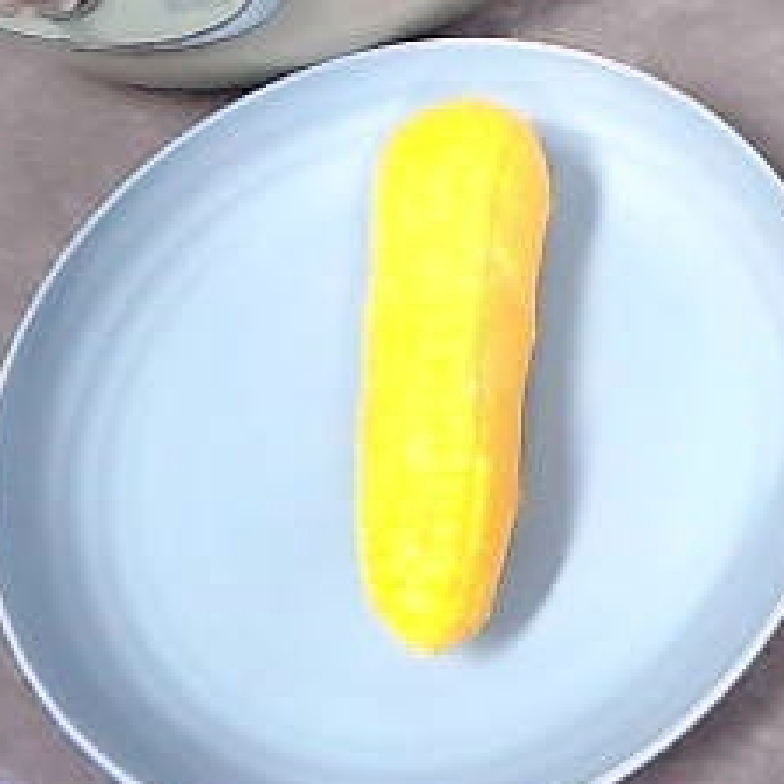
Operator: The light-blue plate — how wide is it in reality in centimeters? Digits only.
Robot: 20.2
